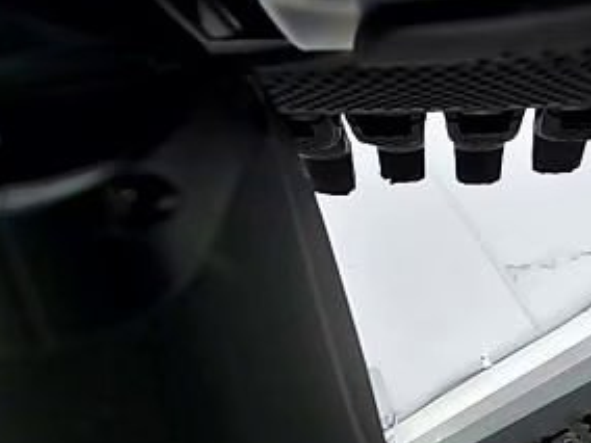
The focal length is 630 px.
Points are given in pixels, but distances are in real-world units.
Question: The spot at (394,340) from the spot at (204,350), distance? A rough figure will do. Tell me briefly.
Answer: ~475 mm

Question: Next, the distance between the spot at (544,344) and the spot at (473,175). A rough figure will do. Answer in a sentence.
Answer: I get 333 mm.

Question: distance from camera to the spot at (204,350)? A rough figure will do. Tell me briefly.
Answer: About 53 mm.

